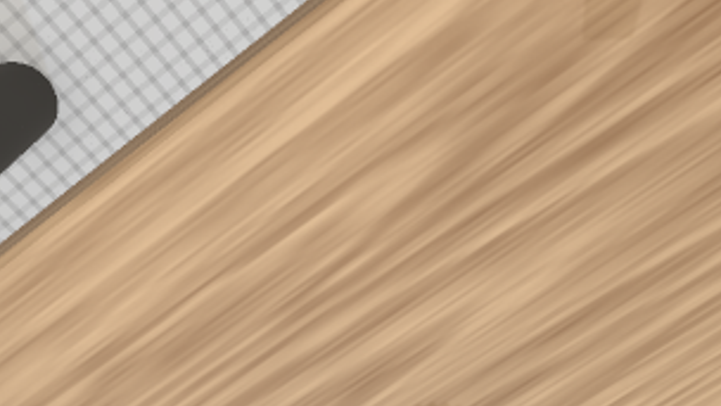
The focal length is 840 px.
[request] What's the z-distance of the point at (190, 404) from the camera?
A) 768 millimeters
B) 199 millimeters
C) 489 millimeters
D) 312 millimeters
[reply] B) 199 millimeters
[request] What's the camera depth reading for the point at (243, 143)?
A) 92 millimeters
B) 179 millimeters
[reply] B) 179 millimeters
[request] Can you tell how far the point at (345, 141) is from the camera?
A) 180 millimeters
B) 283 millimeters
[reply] A) 180 millimeters
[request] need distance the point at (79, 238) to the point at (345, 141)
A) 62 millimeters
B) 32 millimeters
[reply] A) 62 millimeters
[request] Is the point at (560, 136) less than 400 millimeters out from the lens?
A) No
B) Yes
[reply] B) Yes
